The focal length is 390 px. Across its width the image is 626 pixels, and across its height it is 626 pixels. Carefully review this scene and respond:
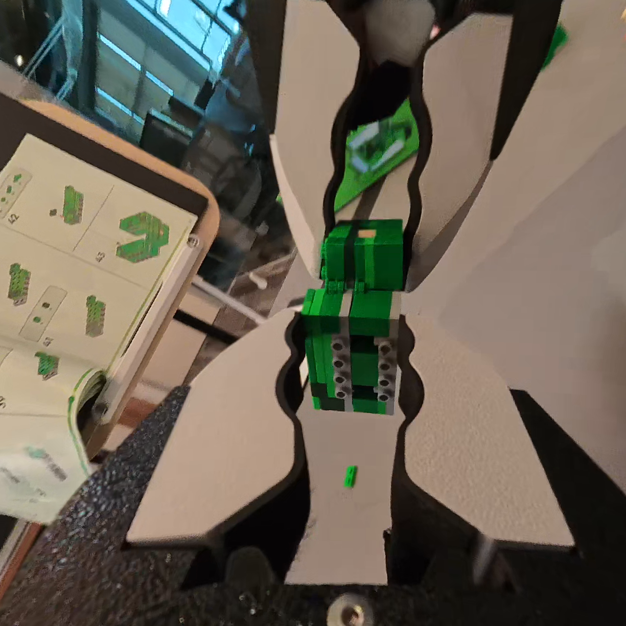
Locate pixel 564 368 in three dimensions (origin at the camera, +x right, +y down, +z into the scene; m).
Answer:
(0.140, 0.032, 0.205)

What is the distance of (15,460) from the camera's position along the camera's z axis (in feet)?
1.137

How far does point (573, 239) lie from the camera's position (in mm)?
243

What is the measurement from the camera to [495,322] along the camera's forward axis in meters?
0.261

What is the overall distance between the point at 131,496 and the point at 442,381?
6.9 cm

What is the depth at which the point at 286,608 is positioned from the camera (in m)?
0.048

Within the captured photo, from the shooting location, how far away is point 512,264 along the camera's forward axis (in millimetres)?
274

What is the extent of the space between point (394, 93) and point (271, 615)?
0.566ft

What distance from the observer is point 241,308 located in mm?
508

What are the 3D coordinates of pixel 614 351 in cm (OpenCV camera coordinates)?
(15.5, 2.0, 18.8)

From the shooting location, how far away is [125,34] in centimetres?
551.3

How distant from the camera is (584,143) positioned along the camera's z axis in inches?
10.93

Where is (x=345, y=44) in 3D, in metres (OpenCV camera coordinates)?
(0.012, -0.086, 0.136)

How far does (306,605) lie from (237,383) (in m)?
0.054

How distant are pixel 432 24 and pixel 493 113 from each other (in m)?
0.044

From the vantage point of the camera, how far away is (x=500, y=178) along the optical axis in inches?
13.18

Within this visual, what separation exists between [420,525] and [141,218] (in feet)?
1.459
